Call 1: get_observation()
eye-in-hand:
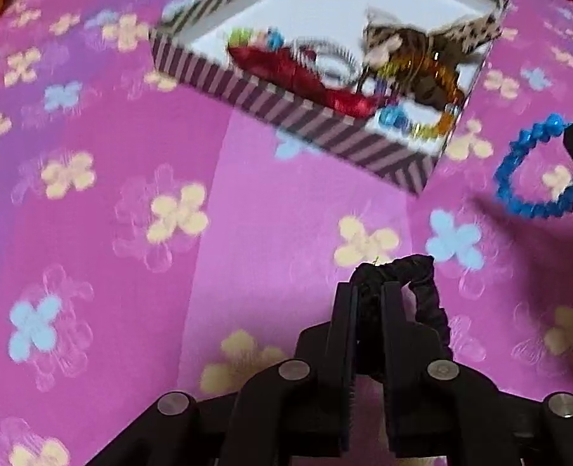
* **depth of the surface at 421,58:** 25.2 cm.
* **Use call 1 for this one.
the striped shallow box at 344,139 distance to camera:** 22.2 cm.
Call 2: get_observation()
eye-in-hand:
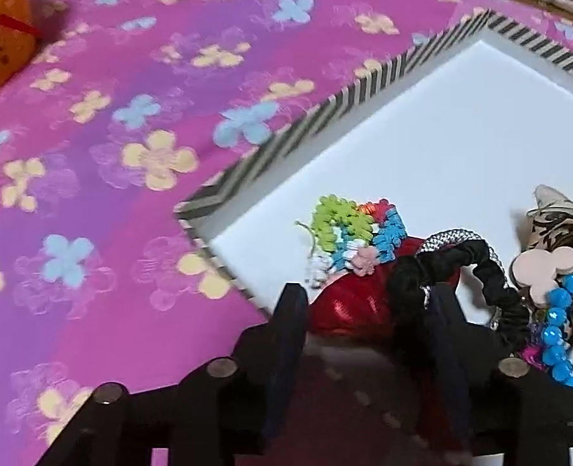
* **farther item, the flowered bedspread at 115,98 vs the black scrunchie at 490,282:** The flowered bedspread.
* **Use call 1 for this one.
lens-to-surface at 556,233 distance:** 21.3 cm.
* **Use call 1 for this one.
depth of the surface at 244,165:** 23.5 cm.
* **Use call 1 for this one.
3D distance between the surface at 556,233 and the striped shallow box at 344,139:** 15.4 cm.
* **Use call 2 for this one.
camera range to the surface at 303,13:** 34.2 cm.
